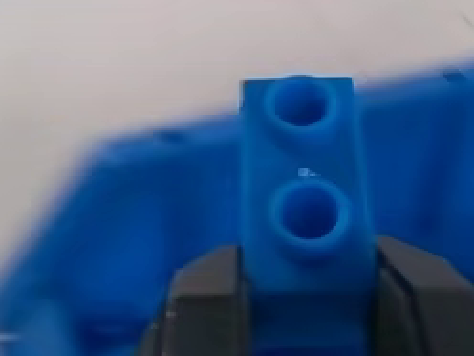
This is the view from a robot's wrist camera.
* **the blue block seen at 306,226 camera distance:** 94 mm
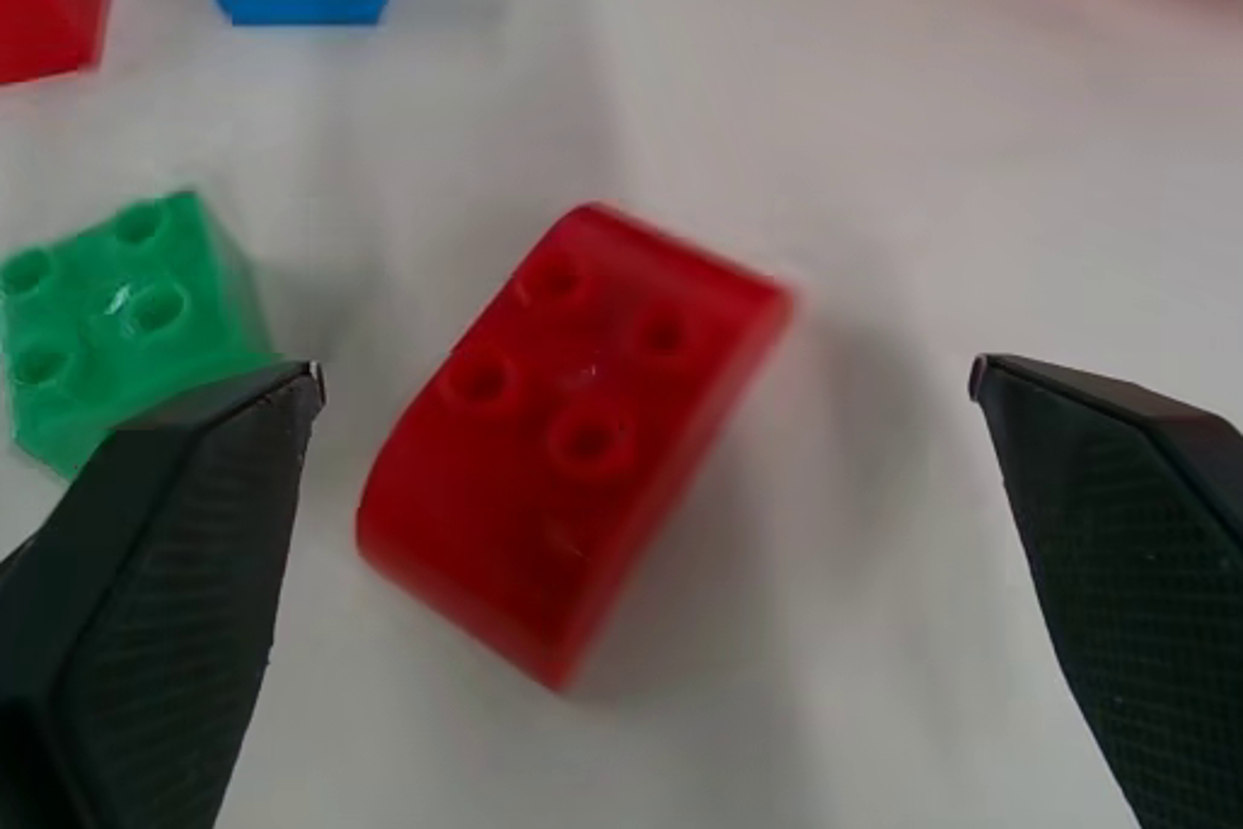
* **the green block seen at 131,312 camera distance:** 129 mm
